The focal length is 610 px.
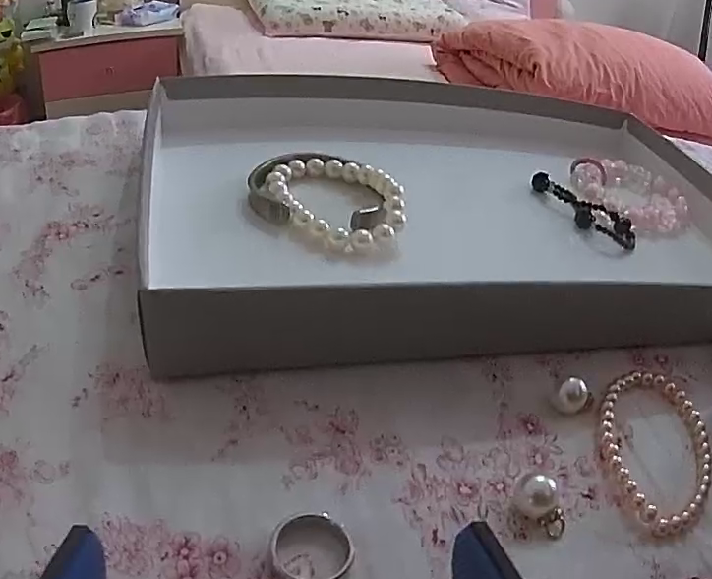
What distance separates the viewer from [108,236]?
0.246 meters

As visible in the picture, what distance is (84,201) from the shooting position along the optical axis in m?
0.269

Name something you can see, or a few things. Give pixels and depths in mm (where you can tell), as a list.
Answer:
- pink pearl bracelet (656, 457)
- silver ring (309, 550)
- grey box tray (481, 335): 202 mm
- black bead bracelet (582, 208)
- white pearl bracelet (342, 204)
- orange pillow (586, 74): 1174 mm

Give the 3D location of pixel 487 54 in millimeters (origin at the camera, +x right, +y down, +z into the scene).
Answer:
(322, -566, 1354)

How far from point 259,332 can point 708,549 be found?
0.526ft

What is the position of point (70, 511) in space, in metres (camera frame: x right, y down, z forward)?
(-0.076, 0.058, 0.140)

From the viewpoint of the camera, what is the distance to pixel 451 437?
7.14 inches

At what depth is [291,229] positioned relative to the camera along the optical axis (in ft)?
0.857

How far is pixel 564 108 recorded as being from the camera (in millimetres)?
394

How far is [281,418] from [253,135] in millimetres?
205

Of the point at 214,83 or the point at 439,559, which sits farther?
the point at 214,83

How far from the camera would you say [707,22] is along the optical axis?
7.025ft

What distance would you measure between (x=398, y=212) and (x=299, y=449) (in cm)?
12.5

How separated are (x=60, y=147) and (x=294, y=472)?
258 mm

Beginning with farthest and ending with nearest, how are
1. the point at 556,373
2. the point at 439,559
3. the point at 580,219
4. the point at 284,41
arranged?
the point at 284,41, the point at 580,219, the point at 556,373, the point at 439,559

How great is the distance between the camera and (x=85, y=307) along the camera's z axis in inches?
8.12

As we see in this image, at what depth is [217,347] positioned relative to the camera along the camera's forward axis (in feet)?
0.585

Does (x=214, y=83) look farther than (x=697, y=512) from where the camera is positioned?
Yes
